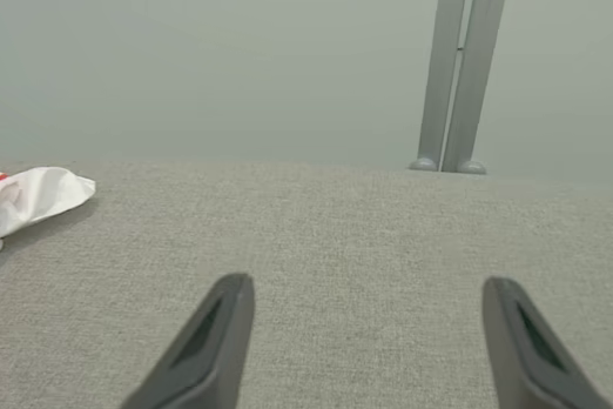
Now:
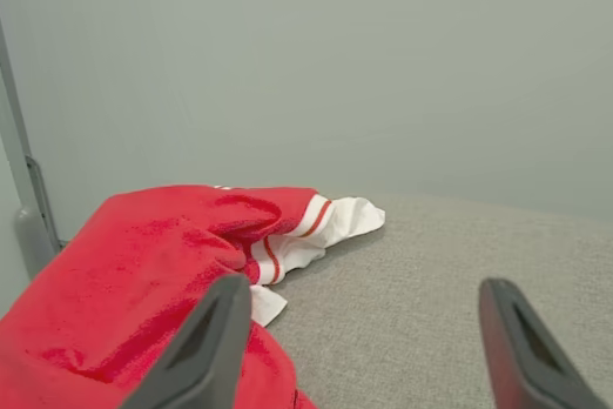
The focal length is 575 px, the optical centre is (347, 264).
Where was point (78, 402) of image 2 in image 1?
out of view
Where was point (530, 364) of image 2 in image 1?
on the gripper
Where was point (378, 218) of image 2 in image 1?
[83, 190]
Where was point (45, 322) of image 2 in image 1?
out of view
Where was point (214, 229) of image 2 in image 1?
out of view
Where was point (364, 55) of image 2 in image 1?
out of view
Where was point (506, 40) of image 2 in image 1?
out of view
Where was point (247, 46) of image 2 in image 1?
out of view
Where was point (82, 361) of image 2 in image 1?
out of view
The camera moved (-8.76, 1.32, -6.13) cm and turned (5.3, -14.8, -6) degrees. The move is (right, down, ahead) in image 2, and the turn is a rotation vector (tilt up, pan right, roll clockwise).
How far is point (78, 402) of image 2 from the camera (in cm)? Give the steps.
Same point in image 1: out of view, so can't triangulate
Depth by eye ≈ 23.4 cm
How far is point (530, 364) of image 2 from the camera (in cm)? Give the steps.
Same point in image 1: it moves with the camera, so can't triangulate
Depth by eye ≈ 8.5 cm
